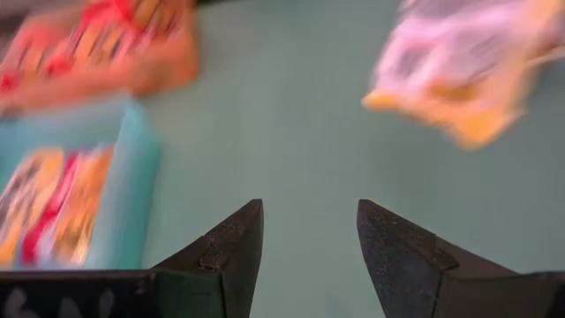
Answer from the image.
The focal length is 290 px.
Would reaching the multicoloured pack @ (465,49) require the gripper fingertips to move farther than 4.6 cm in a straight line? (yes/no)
yes
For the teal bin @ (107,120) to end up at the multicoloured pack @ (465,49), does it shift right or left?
right
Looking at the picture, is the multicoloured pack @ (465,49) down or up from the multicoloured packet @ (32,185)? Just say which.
up
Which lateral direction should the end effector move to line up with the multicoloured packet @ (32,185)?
left
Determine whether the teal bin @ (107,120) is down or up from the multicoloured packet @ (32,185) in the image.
up
